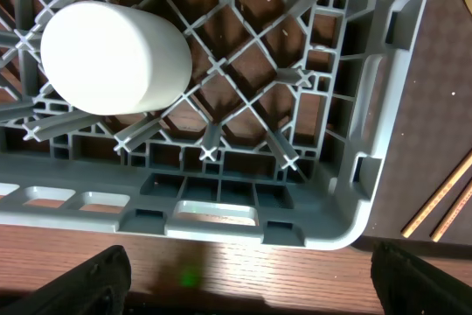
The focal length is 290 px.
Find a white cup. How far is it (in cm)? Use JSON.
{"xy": [114, 57], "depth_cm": 14.4}
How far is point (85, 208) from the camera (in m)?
0.242
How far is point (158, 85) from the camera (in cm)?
16.8
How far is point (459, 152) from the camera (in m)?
0.288
